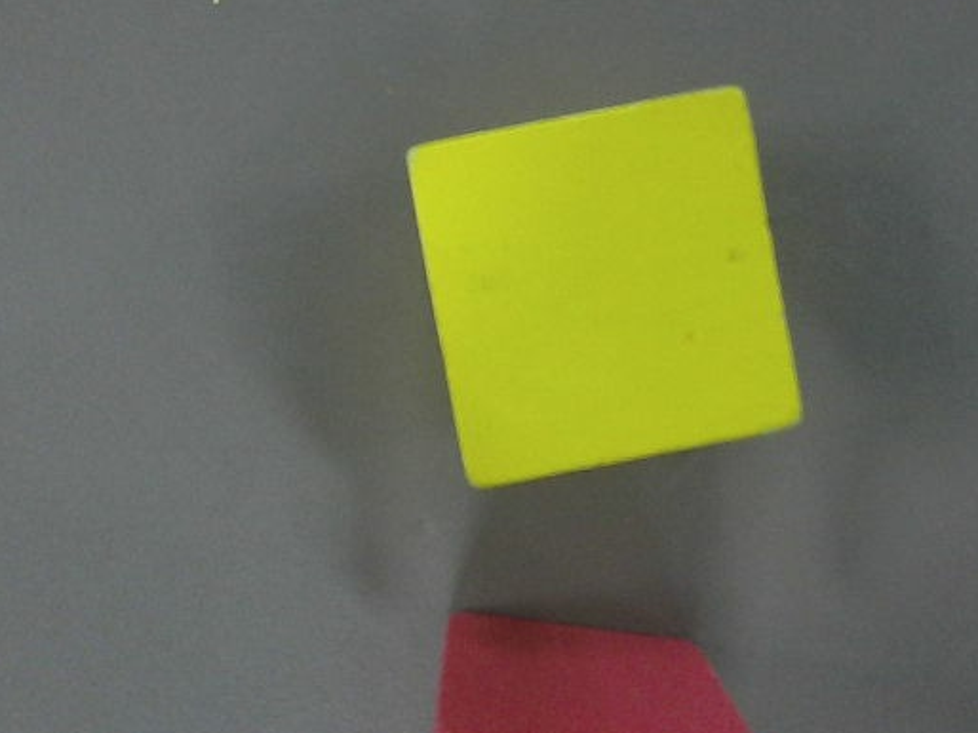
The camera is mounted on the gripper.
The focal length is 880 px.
Prompt: Is the yellow block @ (596, 242) wider than a width of 0.8 in? Answer yes or no.
Response: yes

Prompt: Direction in the image for moving the yellow block @ (596, 242) to the red block @ (533, 690)? Answer up or down.
Response: down

